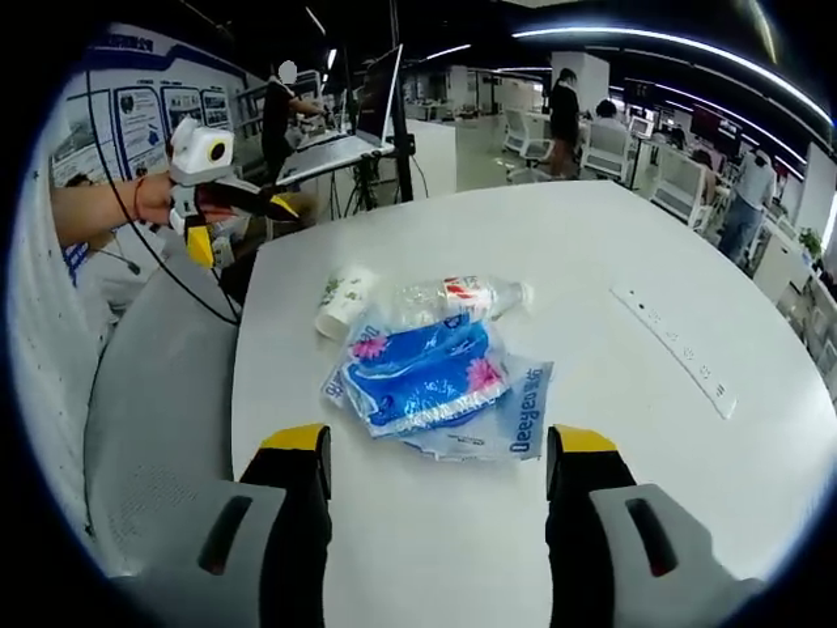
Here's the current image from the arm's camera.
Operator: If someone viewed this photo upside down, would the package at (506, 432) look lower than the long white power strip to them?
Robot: no
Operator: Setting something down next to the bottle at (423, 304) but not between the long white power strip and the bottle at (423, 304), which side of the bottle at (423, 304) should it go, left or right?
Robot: left
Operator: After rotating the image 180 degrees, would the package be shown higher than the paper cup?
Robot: yes
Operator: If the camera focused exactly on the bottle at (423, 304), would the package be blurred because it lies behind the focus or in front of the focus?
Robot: in front of the focus
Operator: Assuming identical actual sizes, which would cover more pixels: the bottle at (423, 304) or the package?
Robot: the package
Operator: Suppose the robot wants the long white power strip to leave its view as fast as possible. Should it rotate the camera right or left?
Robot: left
